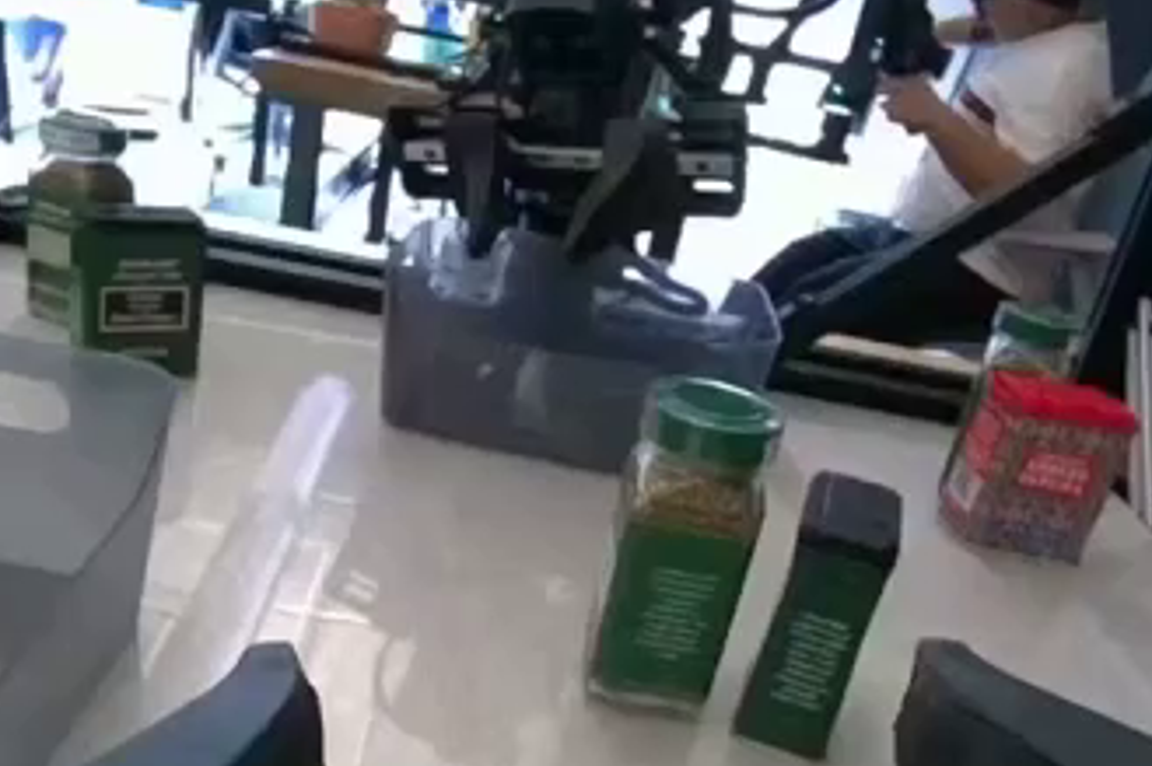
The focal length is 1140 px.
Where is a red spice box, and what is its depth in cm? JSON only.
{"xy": [1038, 459], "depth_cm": 63.2}
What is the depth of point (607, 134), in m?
0.529
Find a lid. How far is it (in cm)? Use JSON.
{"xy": [712, 421], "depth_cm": 37.4}
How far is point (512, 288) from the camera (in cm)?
60.6
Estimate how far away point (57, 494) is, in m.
0.430
